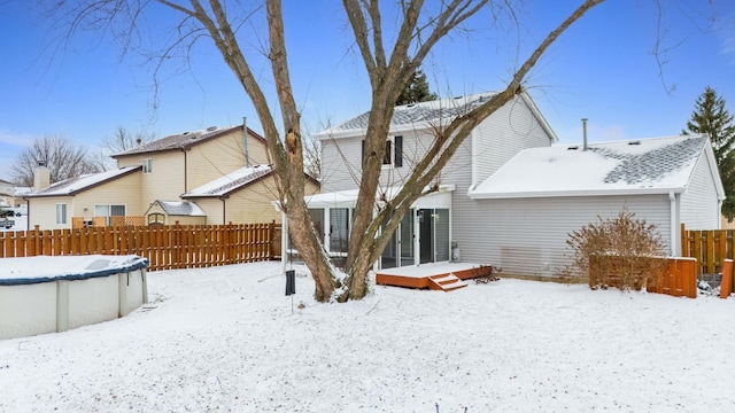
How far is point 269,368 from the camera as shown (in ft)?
16.8

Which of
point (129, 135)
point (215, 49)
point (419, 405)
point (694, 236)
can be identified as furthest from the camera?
point (129, 135)

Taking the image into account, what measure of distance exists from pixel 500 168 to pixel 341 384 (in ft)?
37.7

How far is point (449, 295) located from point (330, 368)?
5047mm

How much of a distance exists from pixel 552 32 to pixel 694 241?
6.90 metres

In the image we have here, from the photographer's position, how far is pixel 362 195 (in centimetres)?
802

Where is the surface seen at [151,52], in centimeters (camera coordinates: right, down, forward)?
(-364, -260, 786)

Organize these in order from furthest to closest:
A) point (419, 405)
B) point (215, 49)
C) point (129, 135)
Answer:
point (129, 135) → point (215, 49) → point (419, 405)

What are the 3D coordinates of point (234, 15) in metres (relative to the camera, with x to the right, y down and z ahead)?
(-2.20, -3.17, 7.74)

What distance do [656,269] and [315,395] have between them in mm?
7834

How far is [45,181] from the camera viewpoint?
28.7 meters

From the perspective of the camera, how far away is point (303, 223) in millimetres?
7473

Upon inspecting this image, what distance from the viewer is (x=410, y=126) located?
47.8ft

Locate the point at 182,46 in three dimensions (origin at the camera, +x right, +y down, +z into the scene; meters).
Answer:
(-3.11, -2.68, 7.82)

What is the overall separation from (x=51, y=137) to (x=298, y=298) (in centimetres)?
5133

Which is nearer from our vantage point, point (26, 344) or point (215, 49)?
point (26, 344)

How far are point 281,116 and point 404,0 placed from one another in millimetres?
3034

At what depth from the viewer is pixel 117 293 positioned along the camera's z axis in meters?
7.84

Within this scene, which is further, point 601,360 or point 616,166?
point 616,166

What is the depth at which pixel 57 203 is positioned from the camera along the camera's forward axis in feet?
78.8

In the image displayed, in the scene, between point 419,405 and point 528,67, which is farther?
point 528,67

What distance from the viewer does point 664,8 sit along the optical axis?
24.8ft

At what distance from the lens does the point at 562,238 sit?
1248 cm
